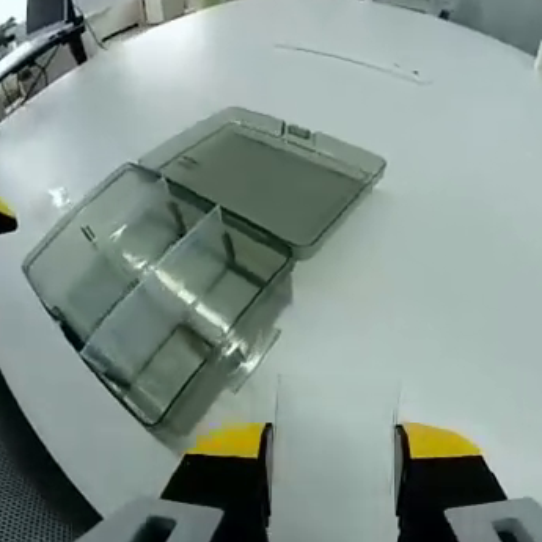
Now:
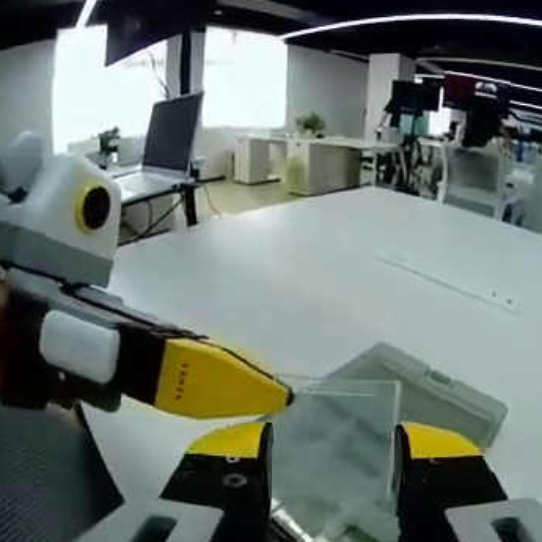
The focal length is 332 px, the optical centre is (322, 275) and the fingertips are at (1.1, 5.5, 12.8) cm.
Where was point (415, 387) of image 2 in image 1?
[266, 147]
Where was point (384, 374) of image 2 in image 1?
[232, 139]
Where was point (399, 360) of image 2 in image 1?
[252, 122]
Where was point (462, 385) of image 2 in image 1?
[326, 138]
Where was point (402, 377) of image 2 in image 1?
[253, 140]
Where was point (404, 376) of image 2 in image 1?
[256, 138]
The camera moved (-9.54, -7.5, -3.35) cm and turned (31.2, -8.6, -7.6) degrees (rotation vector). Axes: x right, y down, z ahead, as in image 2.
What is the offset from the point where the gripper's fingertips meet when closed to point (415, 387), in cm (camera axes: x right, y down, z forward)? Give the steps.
Same point in image 1: (266, 147)
Lens distortion: too large to triangulate
Depth by eye ≈ 32.6 cm
Right of the camera ≈ 9.8 cm
Down from the camera ≈ 11.8 cm
Offset = (right, down, depth) - fingertips = (9.8, 11.8, 32.6) - (1.1, 5.5, 12.8) = (8.7, 6.3, 19.8) cm
Between the fingers? no
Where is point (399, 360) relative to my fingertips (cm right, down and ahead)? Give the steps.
Same point in image 1: (252, 122)
Lens distortion: too large to triangulate
Depth by eye ≈ 35.3 cm
Right of the camera ≈ 8.5 cm
Down from the camera ≈ 9.4 cm
Offset = (right, down, depth) - fingertips = (8.5, 9.4, 35.3) - (1.1, 5.5, 12.8) = (7.4, 3.9, 22.5) cm
Between the fingers? no
